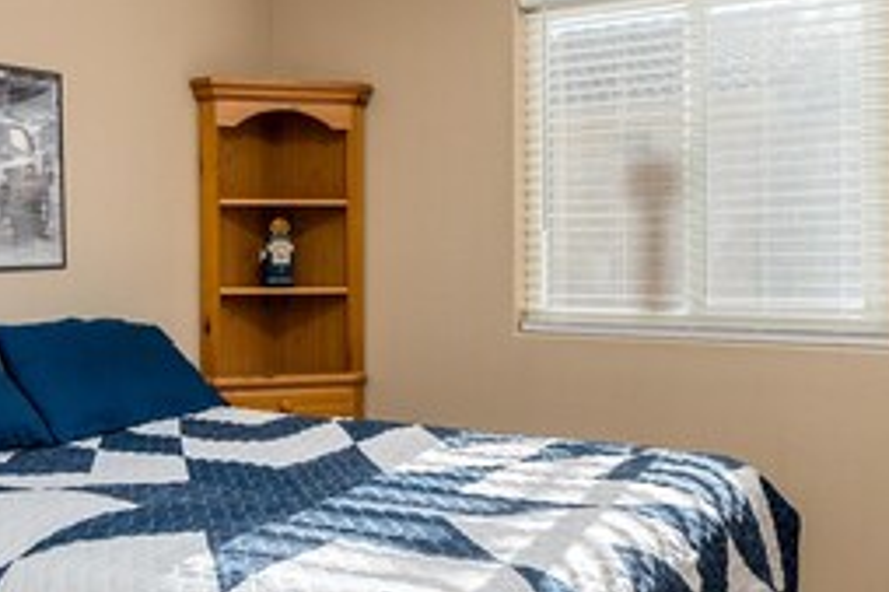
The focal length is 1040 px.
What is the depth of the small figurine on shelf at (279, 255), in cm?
409.4
